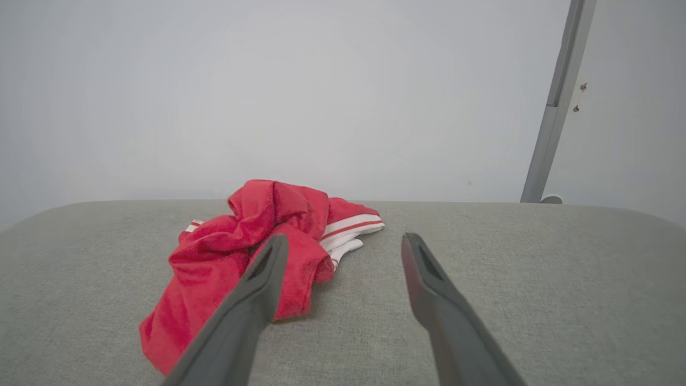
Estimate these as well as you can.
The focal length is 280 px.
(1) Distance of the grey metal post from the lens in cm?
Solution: 51.0
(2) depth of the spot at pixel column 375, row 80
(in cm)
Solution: 48.4
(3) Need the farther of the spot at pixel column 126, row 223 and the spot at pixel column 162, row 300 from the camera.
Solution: spot at pixel column 126, row 223
